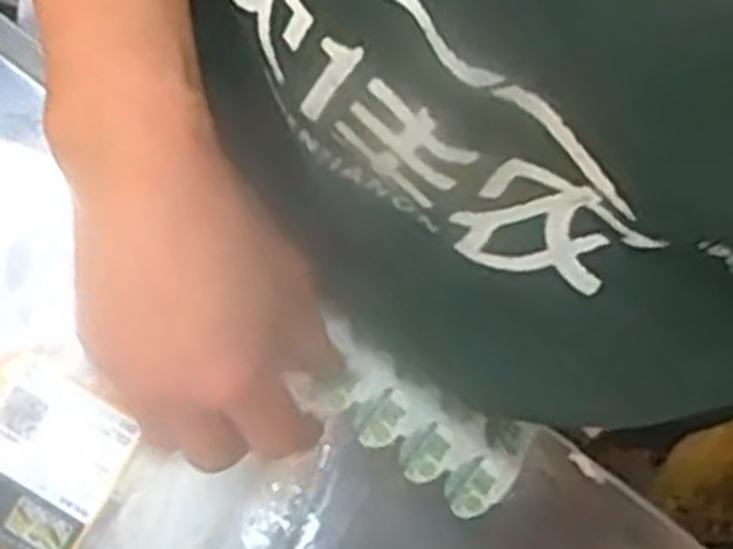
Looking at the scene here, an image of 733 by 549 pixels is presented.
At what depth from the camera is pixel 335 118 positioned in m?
0.33

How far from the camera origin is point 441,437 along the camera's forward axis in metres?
0.43

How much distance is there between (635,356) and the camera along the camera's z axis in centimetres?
36.0

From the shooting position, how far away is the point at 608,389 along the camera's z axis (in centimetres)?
38.0

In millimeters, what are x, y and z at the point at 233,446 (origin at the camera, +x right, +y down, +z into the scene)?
(-49, 62, 393)

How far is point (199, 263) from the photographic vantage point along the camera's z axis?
13.29 inches

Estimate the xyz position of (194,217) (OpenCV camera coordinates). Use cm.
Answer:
(-5.4, -1.8, 33.6)

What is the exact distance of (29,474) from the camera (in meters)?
0.42

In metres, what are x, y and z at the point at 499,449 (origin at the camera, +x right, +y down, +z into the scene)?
(0.047, 0.067, 0.439)

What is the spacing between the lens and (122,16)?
32.2 centimetres

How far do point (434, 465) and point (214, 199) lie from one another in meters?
0.15

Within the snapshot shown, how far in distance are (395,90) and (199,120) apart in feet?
0.23

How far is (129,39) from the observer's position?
324 millimetres

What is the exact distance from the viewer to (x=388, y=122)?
308mm
